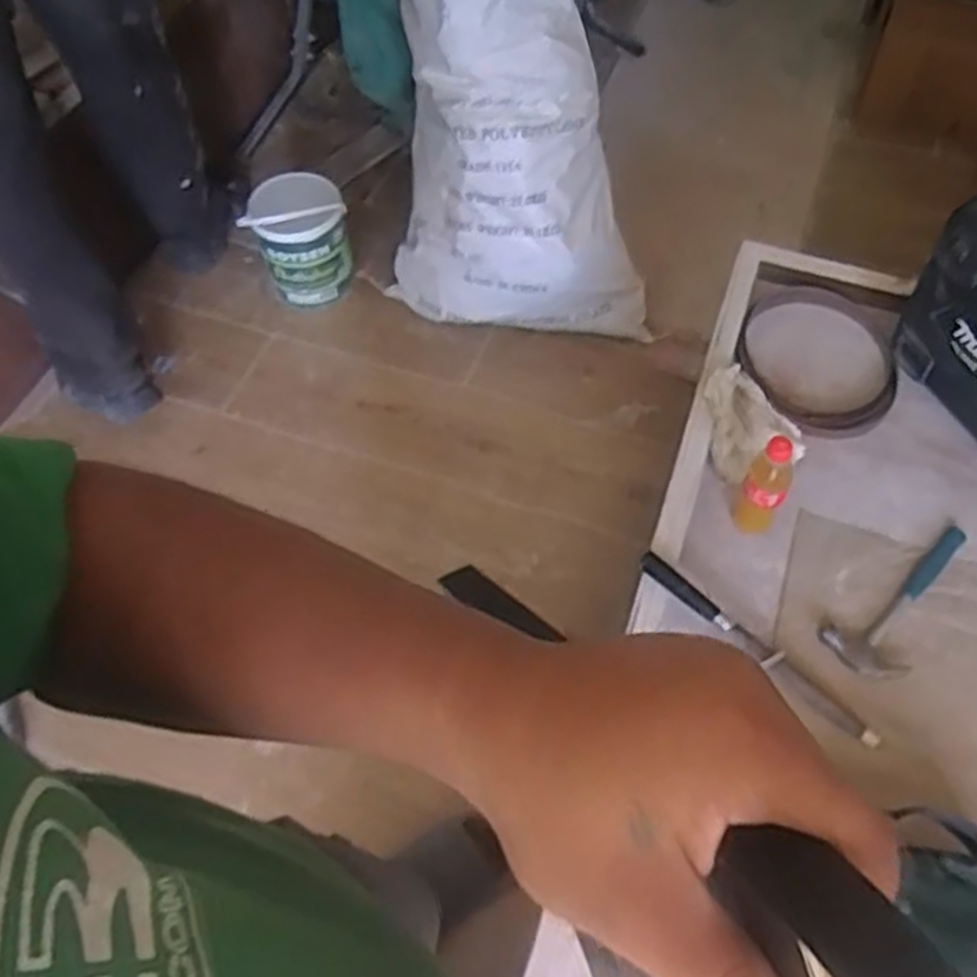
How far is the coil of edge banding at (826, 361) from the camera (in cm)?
133.0
